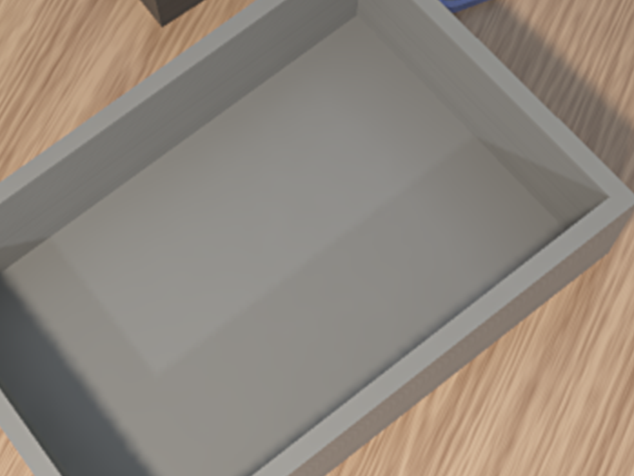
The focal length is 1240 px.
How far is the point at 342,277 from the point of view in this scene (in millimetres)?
504

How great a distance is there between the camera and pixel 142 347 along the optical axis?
49.4cm

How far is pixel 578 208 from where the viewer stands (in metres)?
0.487

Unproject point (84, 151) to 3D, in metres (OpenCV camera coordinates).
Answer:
(-0.090, -0.033, 0.475)

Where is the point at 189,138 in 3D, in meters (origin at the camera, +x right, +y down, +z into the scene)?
(-0.054, -0.042, 0.527)

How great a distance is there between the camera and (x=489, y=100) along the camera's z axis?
1.613 ft

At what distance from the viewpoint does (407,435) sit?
1.587 ft

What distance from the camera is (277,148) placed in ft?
1.722

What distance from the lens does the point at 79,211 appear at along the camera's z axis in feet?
1.678

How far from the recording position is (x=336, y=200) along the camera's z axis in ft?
1.693

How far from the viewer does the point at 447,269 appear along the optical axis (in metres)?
0.505

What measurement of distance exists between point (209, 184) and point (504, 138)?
0.121 m

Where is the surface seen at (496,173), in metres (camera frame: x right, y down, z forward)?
(0.073, -0.026, 0.520)
